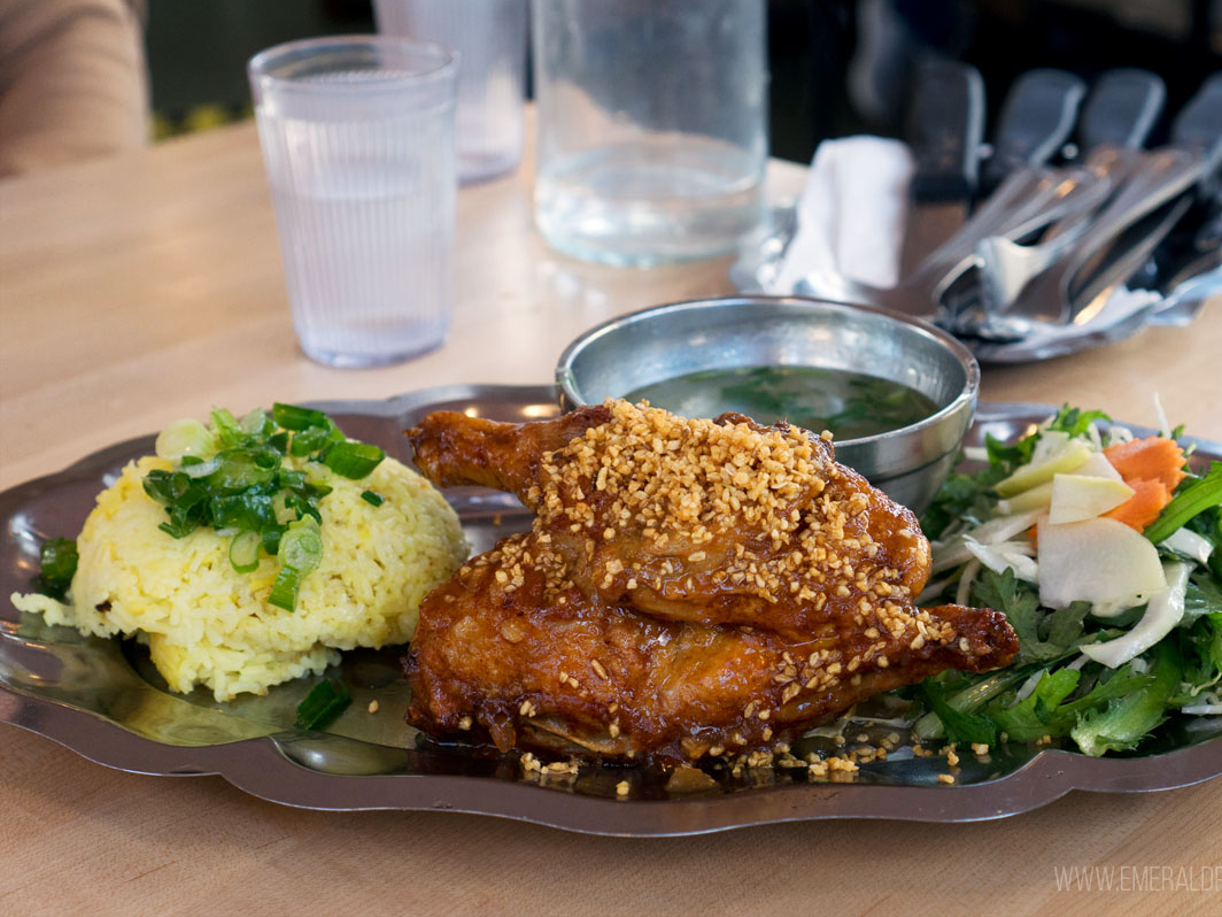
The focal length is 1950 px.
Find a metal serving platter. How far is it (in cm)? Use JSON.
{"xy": [1129, 308], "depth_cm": 70.8}
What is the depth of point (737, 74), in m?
0.764
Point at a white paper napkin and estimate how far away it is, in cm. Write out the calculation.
Pixel: (850, 213)
Opposite edges: (787, 293), (887, 138)
Span in the image = √((887 - 787)² + (293 - 138)²) = 184 px
Actual span ≈ 7.5 cm
Depth = focal length · actual span / span in the image = 1950 · 7.5 / 184 = 79.5 cm
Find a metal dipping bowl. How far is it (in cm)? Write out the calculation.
Pixel: (795, 345)
Opposite edges: (585, 333), (973, 403)
Span in the image = √((973 - 585)² + (403 - 333)²) = 394 px
Actual span ≈ 11.9 cm
Depth = focal length · actual span / span in the image = 1950 · 11.9 / 394 = 58.9 cm
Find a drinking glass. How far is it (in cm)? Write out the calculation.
Pixel: (363, 191)
Opposite edges: (346, 37), (379, 362)
Span in the image = √((379 - 346)² + (362 - 37)²) = 327 px
Actual span ≈ 11.4 cm
Depth = focal length · actual span / span in the image = 1950 · 11.4 / 327 = 68.0 cm
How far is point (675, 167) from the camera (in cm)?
77.3
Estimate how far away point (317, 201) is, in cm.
67.1
